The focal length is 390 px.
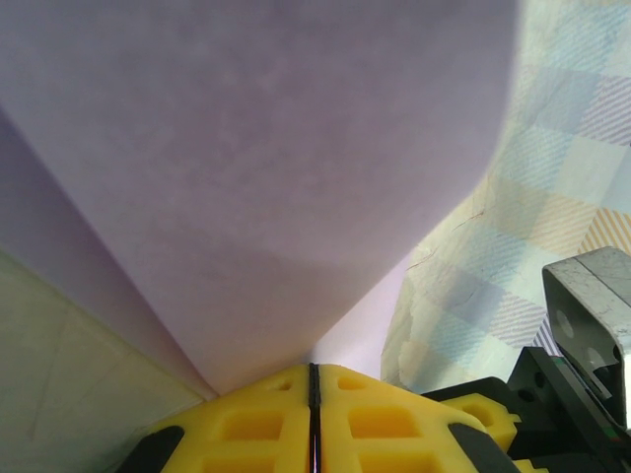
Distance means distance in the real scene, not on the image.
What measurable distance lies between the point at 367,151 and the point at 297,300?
3.3 centimetres

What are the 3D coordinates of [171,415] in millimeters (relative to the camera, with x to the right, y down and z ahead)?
(-24, 30, 66)

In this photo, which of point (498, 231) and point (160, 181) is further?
point (498, 231)

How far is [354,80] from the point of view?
66mm

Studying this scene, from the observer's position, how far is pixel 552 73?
0.144m

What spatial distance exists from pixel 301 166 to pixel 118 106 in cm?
3.0

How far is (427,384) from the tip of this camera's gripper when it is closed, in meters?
0.120

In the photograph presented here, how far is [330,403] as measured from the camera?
0.230 feet

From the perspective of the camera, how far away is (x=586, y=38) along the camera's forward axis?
158 mm

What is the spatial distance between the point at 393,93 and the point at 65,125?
0.058 meters

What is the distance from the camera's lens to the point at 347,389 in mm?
76

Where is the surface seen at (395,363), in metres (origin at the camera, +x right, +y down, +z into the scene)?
(0.032, 0.046, 0.142)

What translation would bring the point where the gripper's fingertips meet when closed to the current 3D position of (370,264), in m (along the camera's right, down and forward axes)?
(0.014, -0.029, 0.003)

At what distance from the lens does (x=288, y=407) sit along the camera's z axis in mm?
69

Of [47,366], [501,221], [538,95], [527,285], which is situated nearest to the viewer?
[47,366]

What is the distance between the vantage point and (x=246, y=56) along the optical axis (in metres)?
0.049

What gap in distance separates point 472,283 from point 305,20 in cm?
15.6

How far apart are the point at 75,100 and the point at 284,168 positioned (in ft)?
0.102

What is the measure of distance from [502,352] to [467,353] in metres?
0.145

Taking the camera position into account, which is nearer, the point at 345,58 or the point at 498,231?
the point at 345,58

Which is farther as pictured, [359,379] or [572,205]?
[572,205]

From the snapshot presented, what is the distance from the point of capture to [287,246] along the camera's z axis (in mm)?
70

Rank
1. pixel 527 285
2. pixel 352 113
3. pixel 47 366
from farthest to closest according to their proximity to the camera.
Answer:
pixel 527 285 > pixel 352 113 > pixel 47 366

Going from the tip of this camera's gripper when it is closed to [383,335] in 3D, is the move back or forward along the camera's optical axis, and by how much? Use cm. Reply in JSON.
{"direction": "forward", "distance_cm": 2.8}

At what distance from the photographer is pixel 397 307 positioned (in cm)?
12.1

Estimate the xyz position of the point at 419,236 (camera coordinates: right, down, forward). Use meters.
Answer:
(0.032, 0.000, 0.112)

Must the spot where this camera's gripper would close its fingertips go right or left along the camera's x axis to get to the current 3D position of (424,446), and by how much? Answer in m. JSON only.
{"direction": "right", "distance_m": 0.016}
